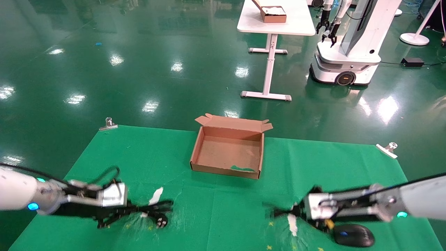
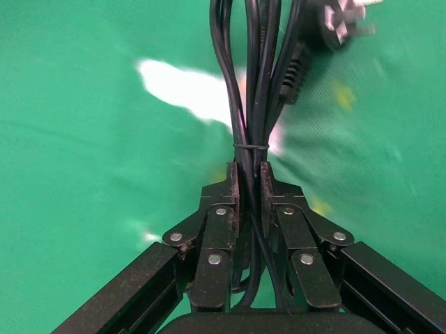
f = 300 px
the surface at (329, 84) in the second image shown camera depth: 8 inches
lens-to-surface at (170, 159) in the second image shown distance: 9 inches
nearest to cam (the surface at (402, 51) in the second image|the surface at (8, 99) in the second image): The surface at (402, 51) in the second image
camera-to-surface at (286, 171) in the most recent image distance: 8 inches
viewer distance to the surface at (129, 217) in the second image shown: 9 inches
